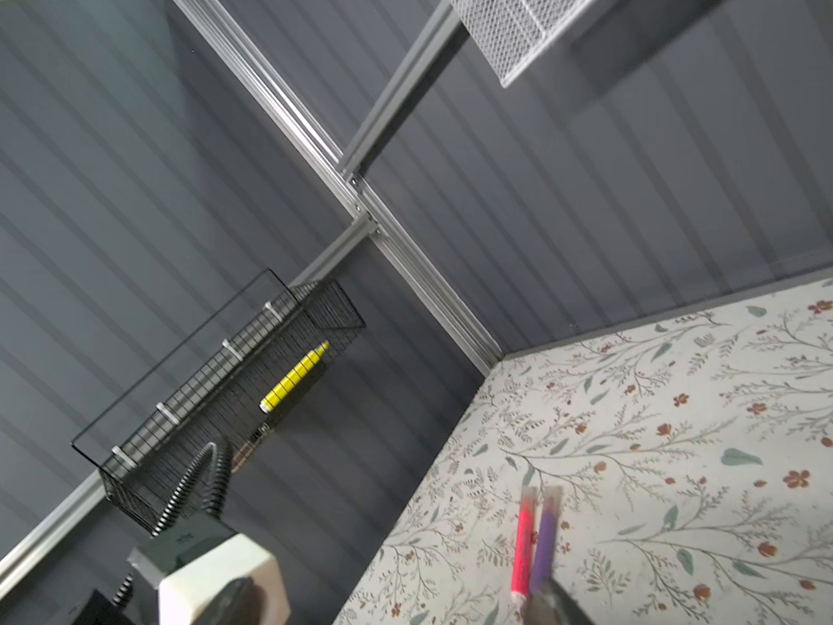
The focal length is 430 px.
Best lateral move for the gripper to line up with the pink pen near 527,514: right.
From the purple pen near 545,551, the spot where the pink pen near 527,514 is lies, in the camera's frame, 1 mm to the left, 18 mm up and 52 mm forward.
